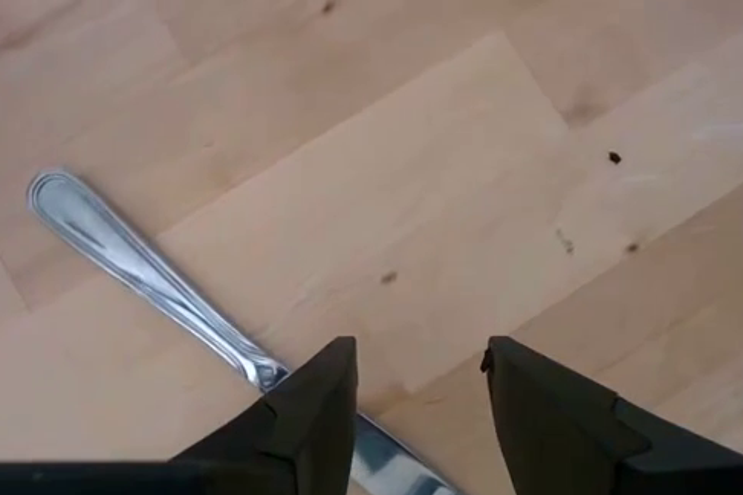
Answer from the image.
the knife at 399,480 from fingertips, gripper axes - Left by 3mm, down by 64mm, forward by 35mm
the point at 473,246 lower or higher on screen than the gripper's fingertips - Higher
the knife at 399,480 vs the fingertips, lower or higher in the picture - Lower
